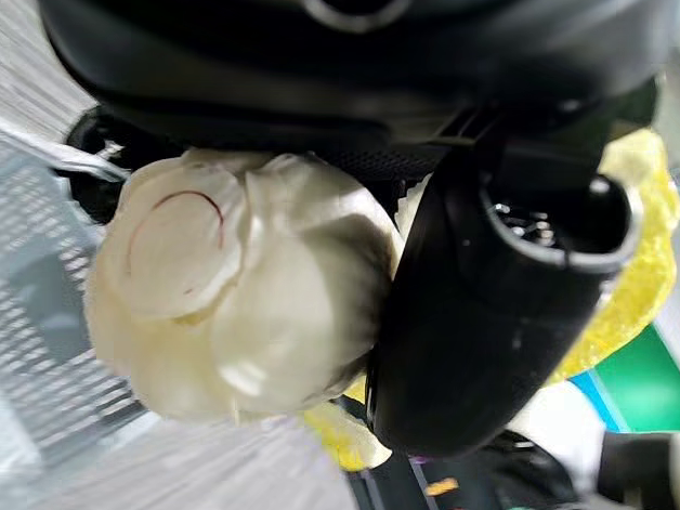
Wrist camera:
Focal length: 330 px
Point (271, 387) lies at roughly 8.2 centimetres from the camera.
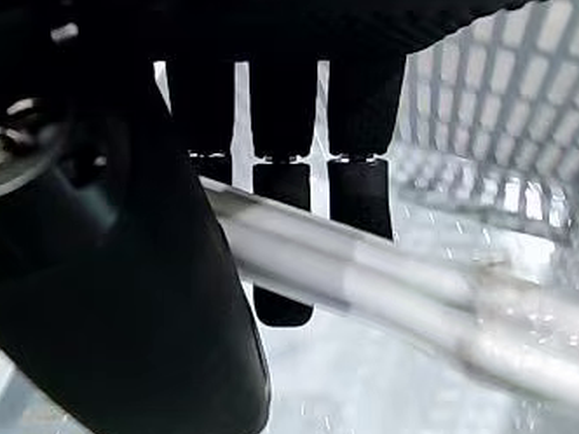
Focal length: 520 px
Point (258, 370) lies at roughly 10.3 centimetres from the camera.
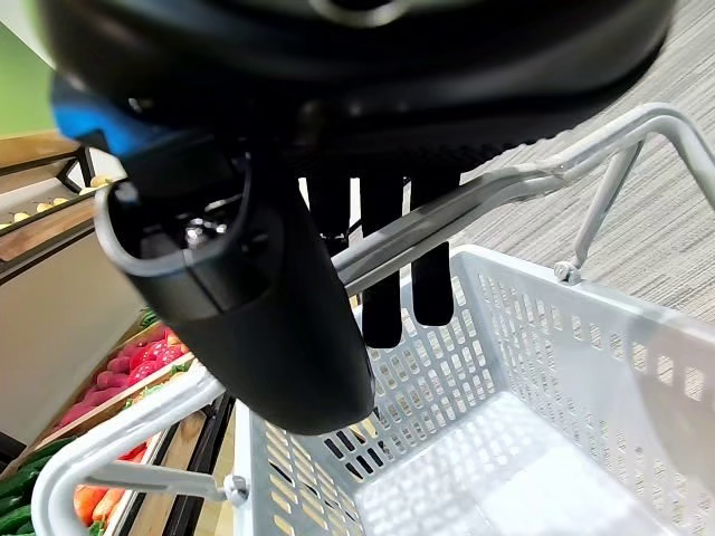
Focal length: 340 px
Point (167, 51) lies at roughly 4.4 centimetres from the camera.
